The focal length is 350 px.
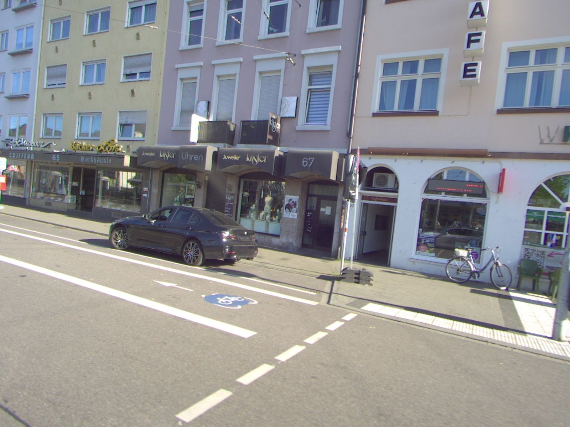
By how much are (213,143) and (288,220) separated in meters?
4.60

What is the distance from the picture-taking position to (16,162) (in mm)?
23332

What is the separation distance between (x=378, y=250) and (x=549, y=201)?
677 cm

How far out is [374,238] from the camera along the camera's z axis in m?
15.4

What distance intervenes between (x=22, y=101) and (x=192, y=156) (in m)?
16.6

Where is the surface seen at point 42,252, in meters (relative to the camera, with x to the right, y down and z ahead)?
(-5.85, 0.90, 8.66)

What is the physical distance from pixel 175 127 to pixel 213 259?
33.4 feet

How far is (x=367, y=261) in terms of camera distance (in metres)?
13.0

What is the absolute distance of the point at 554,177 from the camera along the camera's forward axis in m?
9.88

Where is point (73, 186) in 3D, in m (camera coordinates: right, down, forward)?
(-12.30, -1.49, 20.95)

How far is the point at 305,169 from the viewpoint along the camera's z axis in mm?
12265

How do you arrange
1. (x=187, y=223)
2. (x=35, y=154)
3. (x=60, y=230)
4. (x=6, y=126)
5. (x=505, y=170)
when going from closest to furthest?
(x=187, y=223), (x=505, y=170), (x=60, y=230), (x=35, y=154), (x=6, y=126)

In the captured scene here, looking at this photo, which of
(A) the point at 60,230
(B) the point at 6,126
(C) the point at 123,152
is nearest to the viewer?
(A) the point at 60,230

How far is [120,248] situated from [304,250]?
663 centimetres

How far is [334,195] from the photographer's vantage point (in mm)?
13622

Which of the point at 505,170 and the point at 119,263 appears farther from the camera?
the point at 505,170

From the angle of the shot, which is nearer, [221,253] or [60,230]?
[221,253]

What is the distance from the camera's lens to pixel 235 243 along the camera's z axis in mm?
8998

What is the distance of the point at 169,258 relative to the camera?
10065mm

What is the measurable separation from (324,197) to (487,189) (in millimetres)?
5651

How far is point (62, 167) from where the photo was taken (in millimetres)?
21161

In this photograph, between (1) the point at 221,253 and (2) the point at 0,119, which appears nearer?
(1) the point at 221,253

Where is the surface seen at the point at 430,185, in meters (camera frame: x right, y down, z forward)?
(4.79, -0.90, 11.44)
